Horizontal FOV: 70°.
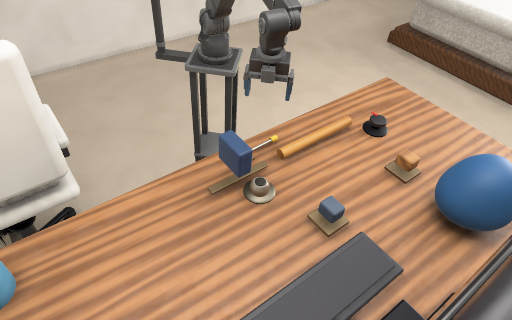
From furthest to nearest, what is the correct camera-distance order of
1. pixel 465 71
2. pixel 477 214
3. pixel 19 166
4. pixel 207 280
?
pixel 465 71 > pixel 19 166 > pixel 477 214 > pixel 207 280

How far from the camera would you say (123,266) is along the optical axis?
3.026ft

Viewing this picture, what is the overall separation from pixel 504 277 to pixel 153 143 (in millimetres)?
2293

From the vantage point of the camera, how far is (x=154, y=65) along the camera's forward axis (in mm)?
3024

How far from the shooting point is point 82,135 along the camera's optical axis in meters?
2.358

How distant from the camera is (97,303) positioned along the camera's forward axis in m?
0.852

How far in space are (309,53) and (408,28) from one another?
1003 millimetres

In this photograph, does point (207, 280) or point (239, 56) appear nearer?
point (207, 280)

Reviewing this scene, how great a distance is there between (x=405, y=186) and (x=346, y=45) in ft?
8.684

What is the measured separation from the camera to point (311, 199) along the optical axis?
1.123 m

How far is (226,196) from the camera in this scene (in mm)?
1108

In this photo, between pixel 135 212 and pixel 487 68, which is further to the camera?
pixel 487 68

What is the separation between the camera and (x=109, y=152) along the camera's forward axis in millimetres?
2264

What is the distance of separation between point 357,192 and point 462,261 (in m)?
0.340

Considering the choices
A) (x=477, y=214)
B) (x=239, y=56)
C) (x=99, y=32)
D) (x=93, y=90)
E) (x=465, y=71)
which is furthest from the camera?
(x=465, y=71)

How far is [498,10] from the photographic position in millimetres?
2913

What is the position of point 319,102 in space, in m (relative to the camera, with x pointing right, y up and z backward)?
(0.489, 0.443, -2.805)

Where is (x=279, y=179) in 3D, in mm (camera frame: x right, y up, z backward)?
(76, -63, -1174)

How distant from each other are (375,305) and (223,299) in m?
0.373

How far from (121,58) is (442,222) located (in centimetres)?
280.2

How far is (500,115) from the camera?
112.05 inches

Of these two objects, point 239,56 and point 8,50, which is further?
point 239,56

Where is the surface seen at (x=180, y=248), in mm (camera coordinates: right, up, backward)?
(-201, -236, -970)
